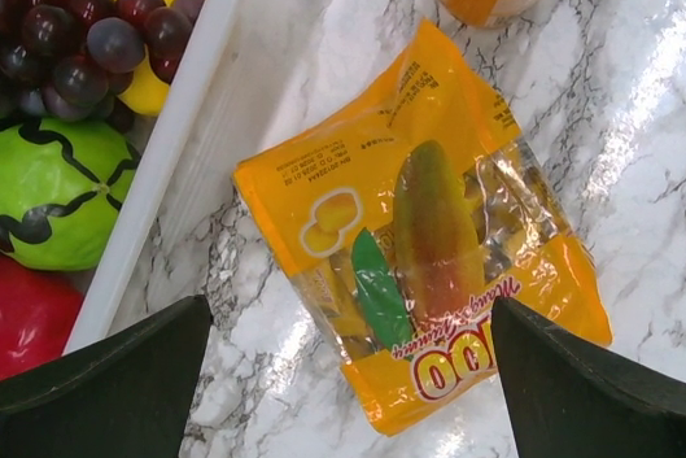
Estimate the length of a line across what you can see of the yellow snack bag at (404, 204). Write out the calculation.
True span ≈ 15.3 cm
Opposite edges: (349, 105), (495, 370)
Span in pixels = √((495 - 349)² + (370 - 105)²) = 303 px
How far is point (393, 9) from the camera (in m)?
0.29
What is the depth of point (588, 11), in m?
0.28
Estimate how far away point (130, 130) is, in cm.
29.1
